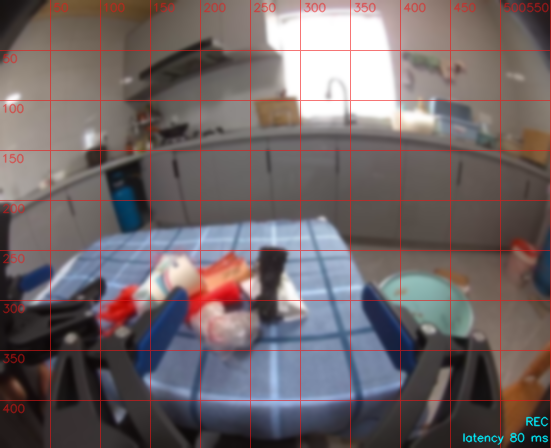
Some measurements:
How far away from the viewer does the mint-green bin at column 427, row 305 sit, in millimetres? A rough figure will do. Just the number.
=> 378
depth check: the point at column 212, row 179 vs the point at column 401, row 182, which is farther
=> point at column 212, row 179
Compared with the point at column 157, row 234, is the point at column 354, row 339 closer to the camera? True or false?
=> True.
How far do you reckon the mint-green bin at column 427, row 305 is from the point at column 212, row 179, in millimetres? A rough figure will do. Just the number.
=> 1481
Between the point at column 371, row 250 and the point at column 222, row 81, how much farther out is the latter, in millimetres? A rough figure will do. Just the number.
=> 343
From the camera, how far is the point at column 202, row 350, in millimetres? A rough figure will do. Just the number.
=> 272
